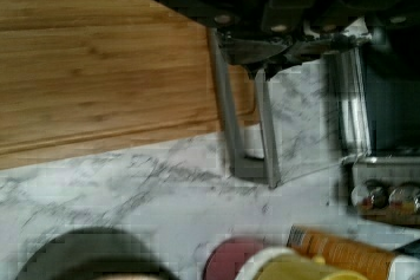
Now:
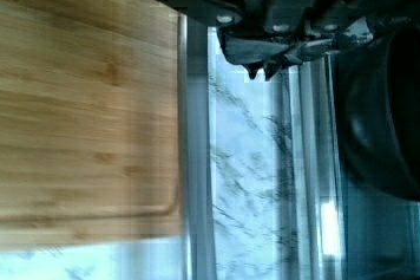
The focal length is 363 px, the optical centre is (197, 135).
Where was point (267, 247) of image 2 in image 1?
[319, 125]
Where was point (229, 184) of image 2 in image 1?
[288, 91]
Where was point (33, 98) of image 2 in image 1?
[179, 68]
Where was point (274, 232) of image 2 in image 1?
[323, 116]
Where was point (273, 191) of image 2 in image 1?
[320, 91]
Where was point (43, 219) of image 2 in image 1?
[194, 121]
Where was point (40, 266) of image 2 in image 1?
[196, 143]
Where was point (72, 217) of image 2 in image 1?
[206, 120]
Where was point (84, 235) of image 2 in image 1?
[213, 127]
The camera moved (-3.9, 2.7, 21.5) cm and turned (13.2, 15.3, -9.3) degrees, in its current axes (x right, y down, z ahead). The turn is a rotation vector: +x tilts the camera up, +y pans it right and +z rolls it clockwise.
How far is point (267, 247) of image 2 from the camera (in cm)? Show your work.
In image 1: (319, 125)
Lens distortion: small
With the camera's turn undone = (319, 125) rotated by (-13.2, -15.3, 9.3) degrees = (213, 220)
Parallax in x = 213 − 267 = -54 px
Pixels from centre = 213 − 197 = 16 px
Depth = (focal length × move right − pixels from centre × move ahead) ÷ parallax = (363 × (-3.9) − 16 × 21.5) ÷ (-54) = (-1415.7 − 344) ÷ (-54) = -1759.7 ÷ (-54) = 32.6 cm
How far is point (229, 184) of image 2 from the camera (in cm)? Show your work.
In image 1: (288, 91)
Lens distortion: small
With the camera's turn undone = (288, 91) rotated by (-13.2, -15.3, 9.3) degrees = (188, 182)
Parallax in x = 188 − 229 = -41 px
Pixels from centre = 188 − 197 = -9 px
Depth = (focal length × move right − pixels from centre × move ahead) ÷ parallax = (363 × (-3.9) − (-9) × 21.5) ÷ (-41) = (-1415.7 − (-193.5)) ÷ (-41) = -1222.2 ÷ (-41) = 29.8 cm
